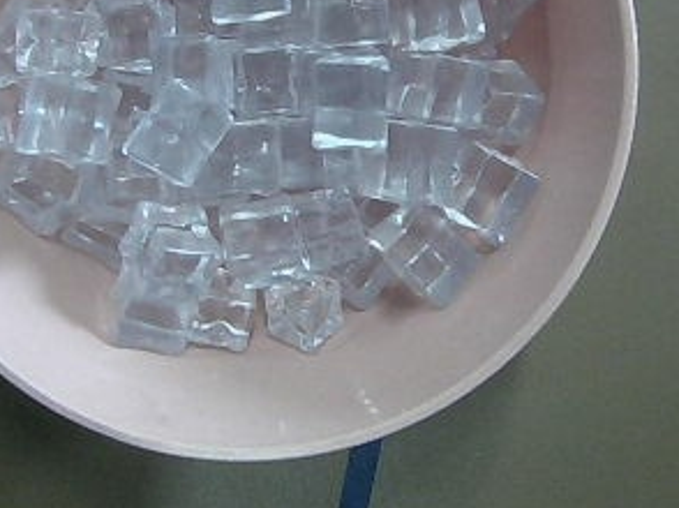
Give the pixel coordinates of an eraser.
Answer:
Can't see any eraser
